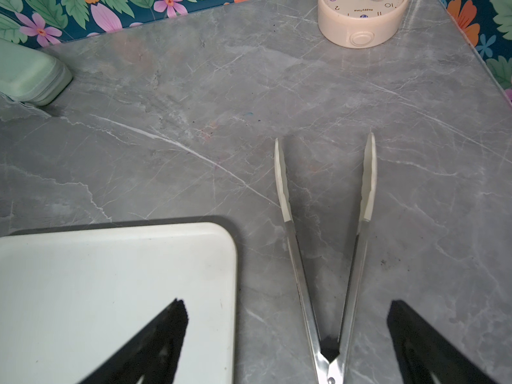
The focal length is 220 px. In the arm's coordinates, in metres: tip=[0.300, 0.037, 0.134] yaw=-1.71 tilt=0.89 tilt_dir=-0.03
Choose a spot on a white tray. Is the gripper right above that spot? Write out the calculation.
White tray: at (61, 294)
Going straight down, the gripper lands at: (301, 300)
Error right in the image: about -0.252 m
Error up in the image: about 0.007 m
Image right, in the arm's axes = (cos(yaw), sin(yaw)) = (cos(-1.71), sin(-1.71)) = (-0.139, -0.990)
Image up, in the arm's axes = (-sin(yaw), cos(yaw)) = (0.990, -0.139)
Move = error right * image right + error up * image up = -0.252 * (-0.139, -0.990) + 0.007 * (0.990, -0.139) = (0.042, 0.249) m
Goal = tip + move = (0.300, 0.037) + (0.042, 0.249) = (0.342, 0.286) m
Distance to move = sqrt(0.042^2 + 0.249^2) = 0.253 m
Lined up (within 0.02 m)? 0.253 >= 0.02, so no
